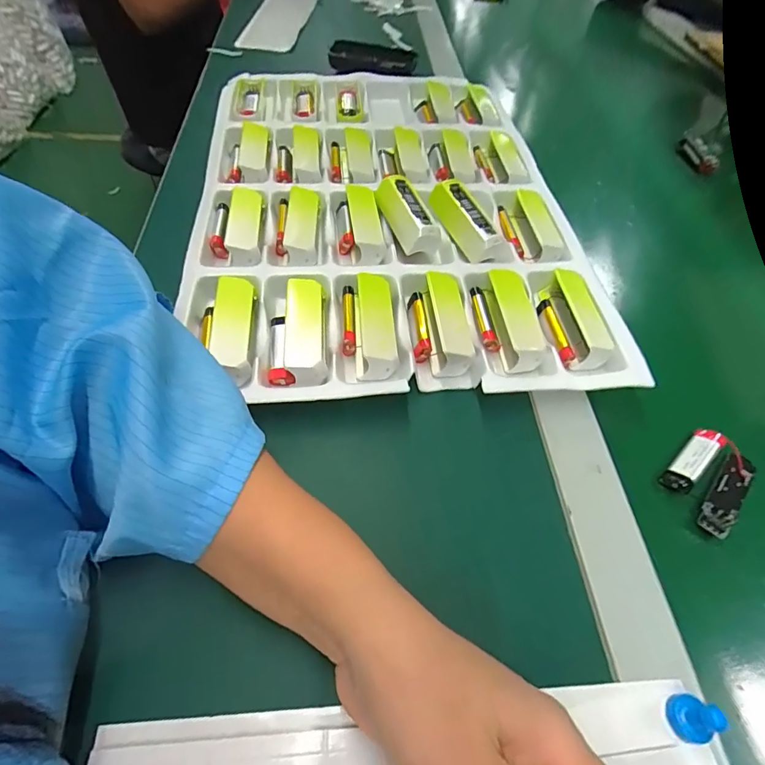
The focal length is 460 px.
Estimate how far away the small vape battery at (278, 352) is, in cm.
31.2
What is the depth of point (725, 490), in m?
0.283
